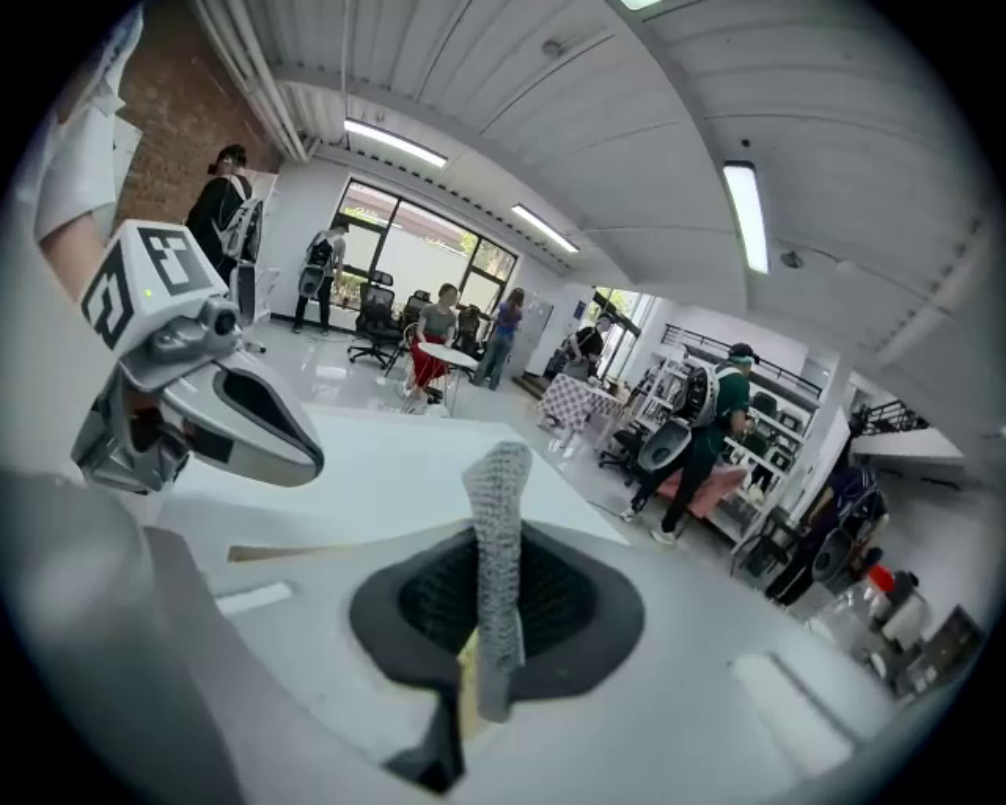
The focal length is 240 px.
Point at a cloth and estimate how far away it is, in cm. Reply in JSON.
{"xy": [568, 401], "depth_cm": 289.2}
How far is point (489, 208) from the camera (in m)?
3.588
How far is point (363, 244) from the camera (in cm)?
335.0
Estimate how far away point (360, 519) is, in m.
0.232
